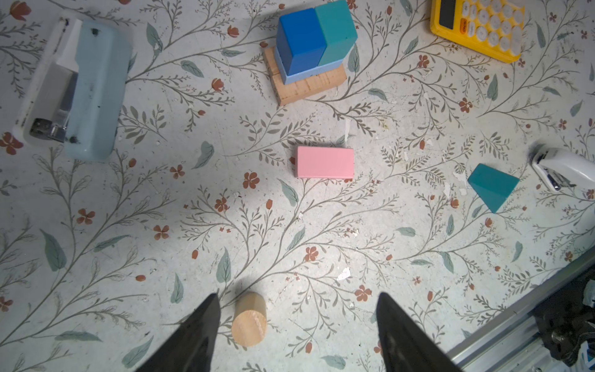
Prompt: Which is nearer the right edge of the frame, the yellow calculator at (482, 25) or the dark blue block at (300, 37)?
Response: The yellow calculator.

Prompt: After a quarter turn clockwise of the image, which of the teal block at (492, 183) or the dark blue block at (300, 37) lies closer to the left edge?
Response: The teal block.

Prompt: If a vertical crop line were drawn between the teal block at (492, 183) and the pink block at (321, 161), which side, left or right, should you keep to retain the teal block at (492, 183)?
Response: Right.

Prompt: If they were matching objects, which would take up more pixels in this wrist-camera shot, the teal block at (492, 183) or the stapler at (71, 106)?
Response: The stapler.

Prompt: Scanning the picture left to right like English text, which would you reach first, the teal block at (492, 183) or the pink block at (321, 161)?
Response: The pink block.

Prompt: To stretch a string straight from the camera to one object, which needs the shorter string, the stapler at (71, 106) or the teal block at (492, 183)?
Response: The stapler.

